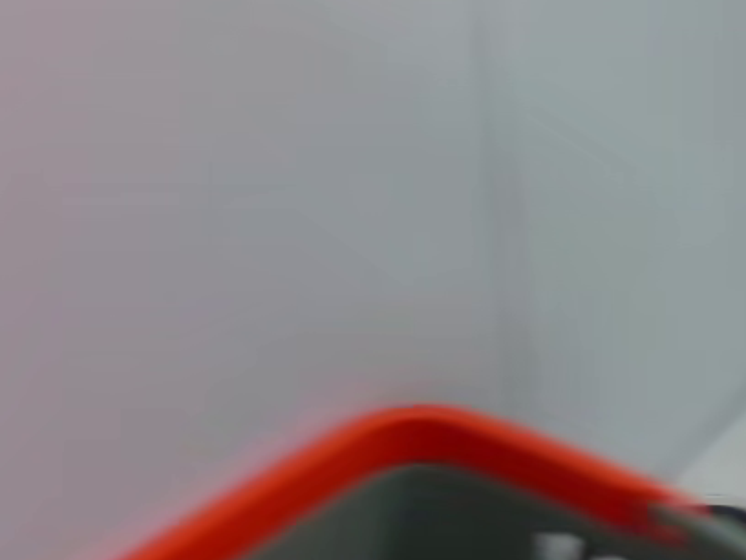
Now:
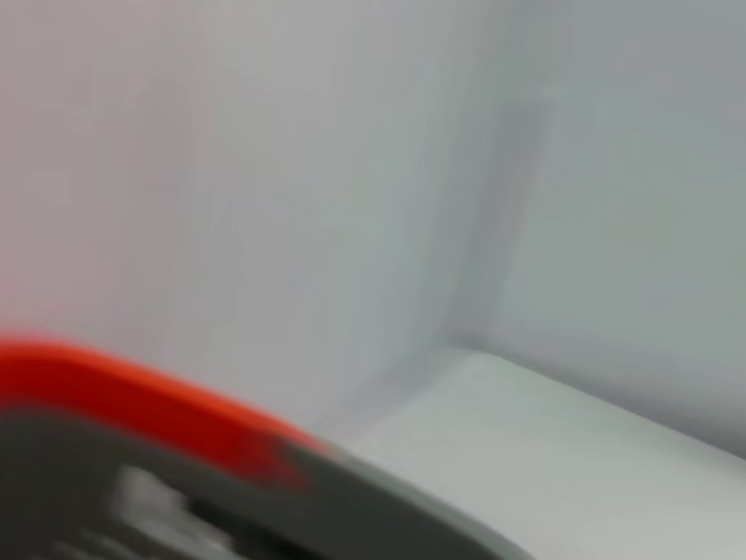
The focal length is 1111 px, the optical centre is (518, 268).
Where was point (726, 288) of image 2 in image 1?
out of view
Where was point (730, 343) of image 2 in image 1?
out of view
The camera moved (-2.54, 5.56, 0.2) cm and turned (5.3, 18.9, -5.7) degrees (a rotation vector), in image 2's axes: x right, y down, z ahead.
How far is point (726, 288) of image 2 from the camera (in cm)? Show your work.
Match in image 1: out of view, so can't triangulate
Depth ≈ 80.9 cm
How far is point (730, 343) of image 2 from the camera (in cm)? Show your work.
Match in image 1: out of view, so can't triangulate
Depth ≈ 82.2 cm
